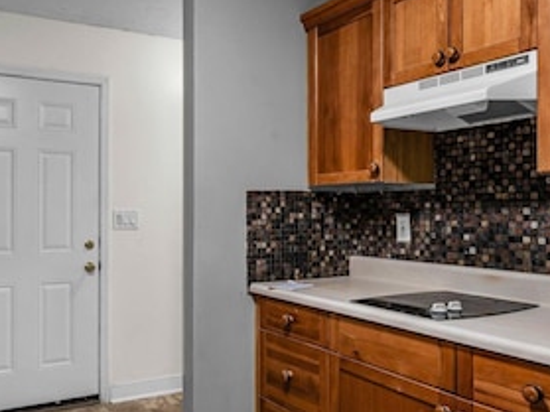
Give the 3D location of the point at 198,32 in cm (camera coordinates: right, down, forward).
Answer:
(-34, -74, 240)

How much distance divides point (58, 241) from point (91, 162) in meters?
0.52

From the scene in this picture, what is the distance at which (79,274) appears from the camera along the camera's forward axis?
332 cm

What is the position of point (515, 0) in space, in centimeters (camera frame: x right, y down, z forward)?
(74, -65, 192)

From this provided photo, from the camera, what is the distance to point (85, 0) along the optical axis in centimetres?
299

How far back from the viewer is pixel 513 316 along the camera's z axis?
6.40 ft

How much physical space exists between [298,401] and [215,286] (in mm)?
574

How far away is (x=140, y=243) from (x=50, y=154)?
798 millimetres

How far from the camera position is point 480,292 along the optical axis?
240 centimetres

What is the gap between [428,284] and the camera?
2.58 meters

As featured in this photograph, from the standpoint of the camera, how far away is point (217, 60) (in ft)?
8.04

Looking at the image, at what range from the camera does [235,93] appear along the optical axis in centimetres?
250

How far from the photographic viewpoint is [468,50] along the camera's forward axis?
2057 mm

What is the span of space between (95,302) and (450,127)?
7.40 ft

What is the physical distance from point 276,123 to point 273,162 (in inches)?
7.3

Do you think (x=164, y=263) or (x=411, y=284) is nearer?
(x=411, y=284)

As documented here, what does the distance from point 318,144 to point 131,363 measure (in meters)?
1.89

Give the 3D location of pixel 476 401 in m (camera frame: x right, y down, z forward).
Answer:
(0.54, 0.54, 1.67)

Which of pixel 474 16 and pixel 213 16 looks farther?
pixel 213 16

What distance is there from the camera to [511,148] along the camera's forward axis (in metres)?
2.33

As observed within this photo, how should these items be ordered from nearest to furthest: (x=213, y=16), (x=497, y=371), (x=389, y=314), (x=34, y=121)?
1. (x=497, y=371)
2. (x=389, y=314)
3. (x=213, y=16)
4. (x=34, y=121)

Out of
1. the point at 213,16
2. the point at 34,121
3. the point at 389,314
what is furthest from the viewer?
the point at 34,121

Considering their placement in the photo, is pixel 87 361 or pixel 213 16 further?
pixel 87 361
